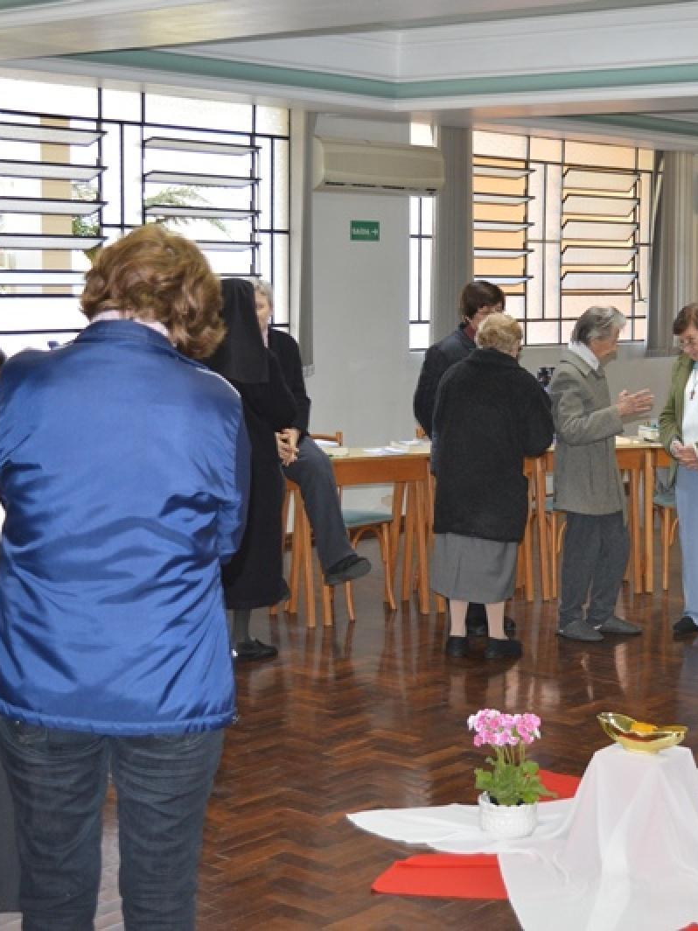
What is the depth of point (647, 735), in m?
4.28
